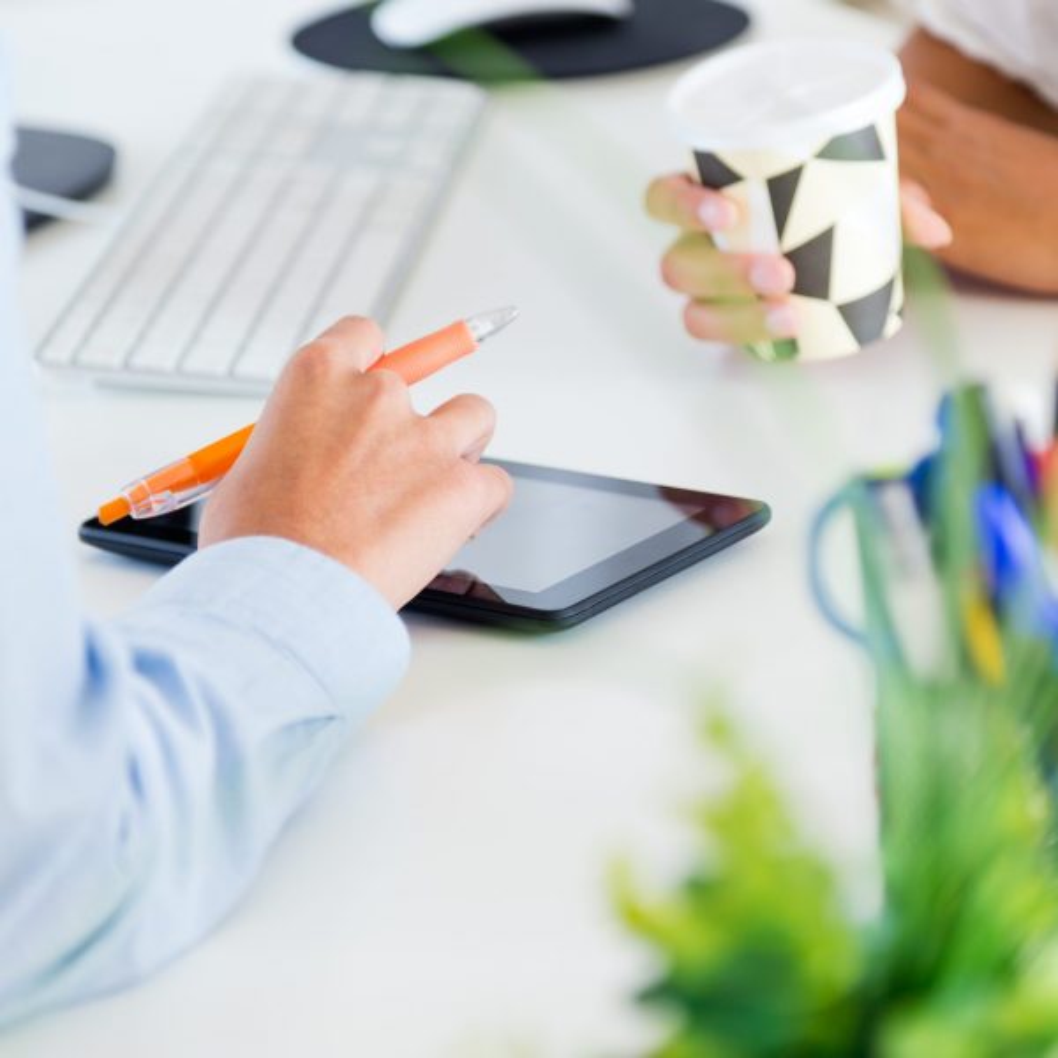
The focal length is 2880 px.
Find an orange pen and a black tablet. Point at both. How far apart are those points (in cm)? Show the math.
Orange pen: at (230, 447), depth: about 89.3 cm
Black tablet: at (535, 545), depth: about 87.8 cm
Difference across the image: about 9.9 cm
Depth difference = 89.3 - 87.8 = 1.5 cm
Total distance = sqrt(difference across the image^2 + depth difference^2) = sqrt(9.9^2 + 1.5^2) = 10.0 cm
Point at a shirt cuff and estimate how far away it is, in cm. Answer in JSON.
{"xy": [297, 610], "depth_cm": 79.4}
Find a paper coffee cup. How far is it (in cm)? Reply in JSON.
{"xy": [806, 178], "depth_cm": 92.3}
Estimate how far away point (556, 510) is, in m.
0.897
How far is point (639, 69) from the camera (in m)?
1.305
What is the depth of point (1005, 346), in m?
0.998
